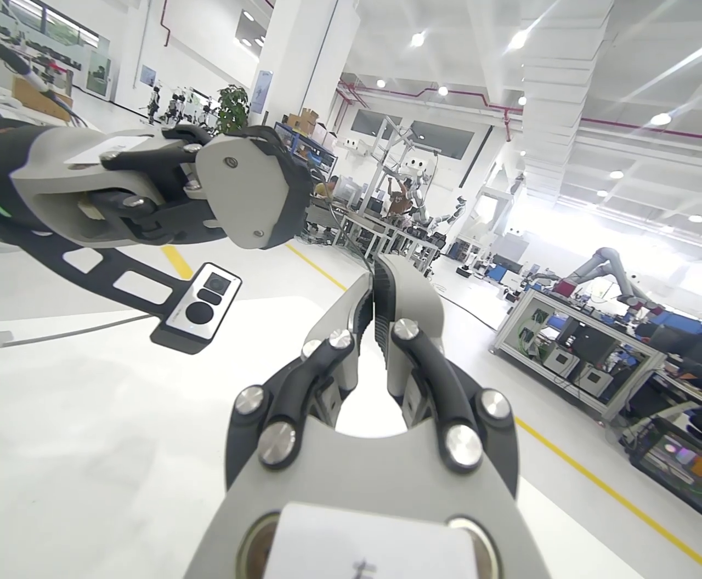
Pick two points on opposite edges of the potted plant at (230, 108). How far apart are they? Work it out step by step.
Physical size ≈ 55.1 cm
Opposite edges: (218, 108), (248, 110)
Size in pixels = √((248 - 218)² + (110 - 108)²) = 30 px
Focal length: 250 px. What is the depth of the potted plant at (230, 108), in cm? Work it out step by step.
Distance = focal length × physical size / size in pixels = 250 × 55.1 / 30 = 459.2 cm
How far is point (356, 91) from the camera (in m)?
6.87
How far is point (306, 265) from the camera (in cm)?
308.2
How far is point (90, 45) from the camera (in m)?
4.67
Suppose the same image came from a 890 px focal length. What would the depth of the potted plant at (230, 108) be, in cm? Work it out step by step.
Distance = focal length × physical size / size in pixels = 890 × 55.1 / 30 = 1634.6 cm
